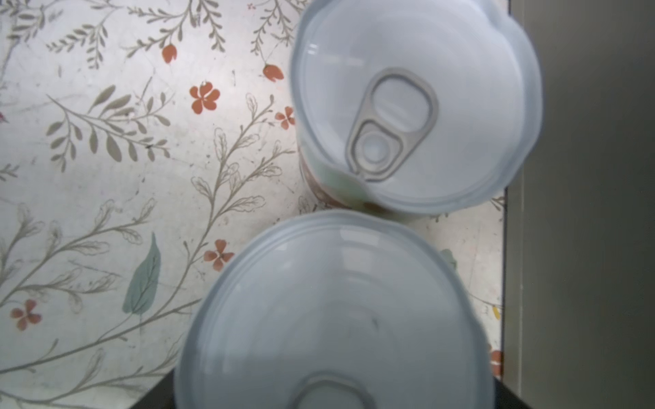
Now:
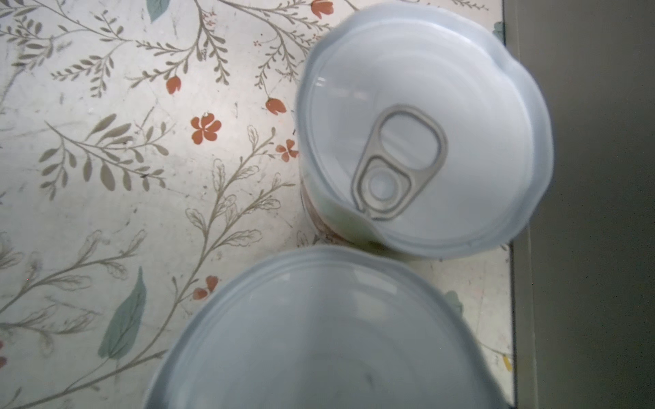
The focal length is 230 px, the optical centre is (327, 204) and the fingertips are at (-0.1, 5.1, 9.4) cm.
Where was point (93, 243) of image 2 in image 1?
[107, 212]
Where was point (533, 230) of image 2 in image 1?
[526, 190]
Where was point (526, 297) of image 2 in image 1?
[516, 252]
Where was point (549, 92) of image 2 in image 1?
[543, 49]
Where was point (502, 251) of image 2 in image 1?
[496, 211]
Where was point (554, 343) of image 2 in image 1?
[538, 290]
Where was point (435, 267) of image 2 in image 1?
[431, 228]
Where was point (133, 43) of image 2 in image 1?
[125, 10]
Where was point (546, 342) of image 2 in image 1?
[531, 291]
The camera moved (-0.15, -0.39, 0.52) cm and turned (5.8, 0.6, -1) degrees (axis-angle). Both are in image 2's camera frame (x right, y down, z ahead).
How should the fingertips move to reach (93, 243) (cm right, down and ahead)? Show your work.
Match in image 1: (107, 212)
Lens distortion: small, but non-square pixels can throw off triangulation
Estimated depth ~ 10.7 cm
Right of the camera ~ -11.0 cm
Down from the camera ~ 1.7 cm
Offset = (right, down, depth) - fingertips = (-11.0, 1.7, 10.7) - (-0.1, 5.1, 9.4) = (-10.9, -3.4, 1.3) cm
Between the fingers? no
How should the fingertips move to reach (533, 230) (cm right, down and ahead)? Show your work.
Match in image 1: (526, 190)
Lens distortion: small, but non-square pixels can throw off triangulation
Estimated depth ~ 11.3 cm
Right of the camera = (x - centre x) * depth / focal length = (533 - 327) * 11.3 / 230 = 10.1 cm
Down from the camera = (y - centre y) * depth / focal length = (230 - 204) * 11.3 / 230 = 1.3 cm
Offset = (right, down, depth) - fingertips = (10.1, 1.3, 11.3) - (-0.1, 5.1, 9.4) = (10.2, -3.8, 1.9) cm
Between the fingers? no
